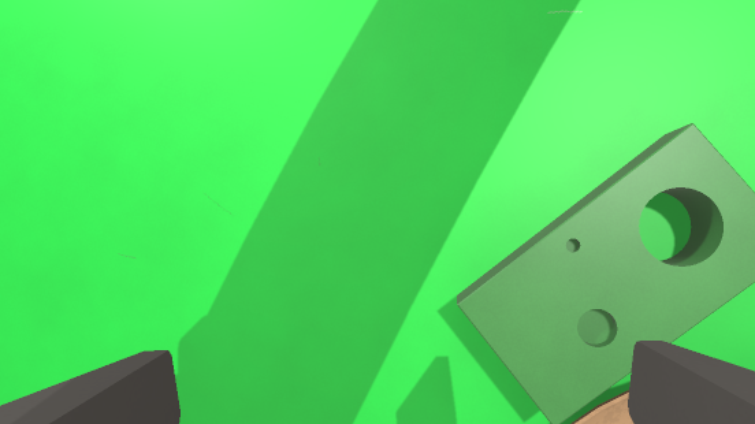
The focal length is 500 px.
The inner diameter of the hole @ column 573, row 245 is 0.5 centimeters.
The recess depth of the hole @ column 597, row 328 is 0.5 centimeters.
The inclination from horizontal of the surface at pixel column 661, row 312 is 0 deg.
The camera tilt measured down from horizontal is 81 deg.
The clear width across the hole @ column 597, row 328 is 1.3 centimeters.
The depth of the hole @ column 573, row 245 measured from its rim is 0.4 centimeters.
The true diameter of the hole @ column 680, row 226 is 2.7 centimeters.
